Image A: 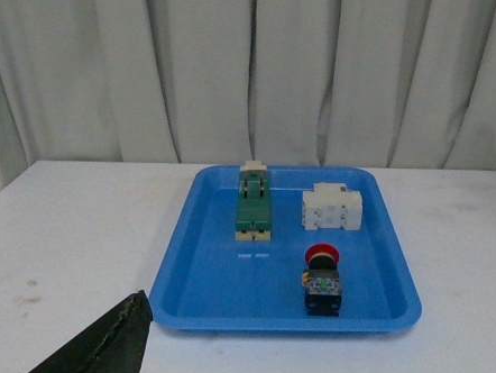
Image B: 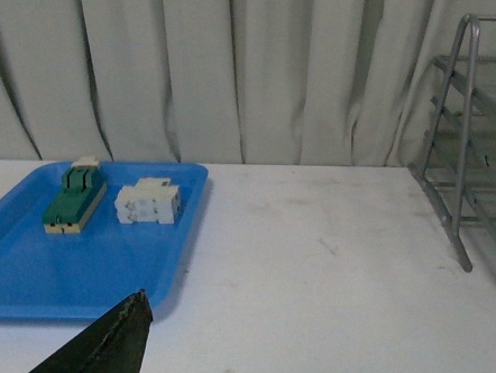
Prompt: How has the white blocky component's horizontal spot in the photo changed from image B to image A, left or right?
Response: right

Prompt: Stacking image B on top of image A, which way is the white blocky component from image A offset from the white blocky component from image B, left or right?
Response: right

